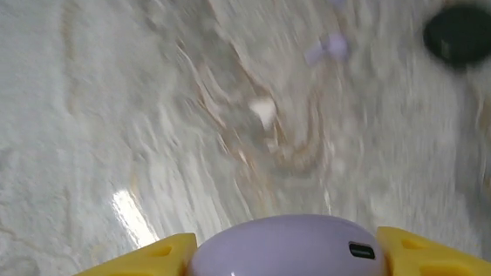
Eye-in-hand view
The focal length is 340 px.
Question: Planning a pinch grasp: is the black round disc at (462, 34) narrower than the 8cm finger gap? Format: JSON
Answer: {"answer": true}

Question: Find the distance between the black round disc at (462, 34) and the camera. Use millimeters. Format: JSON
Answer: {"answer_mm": 225}

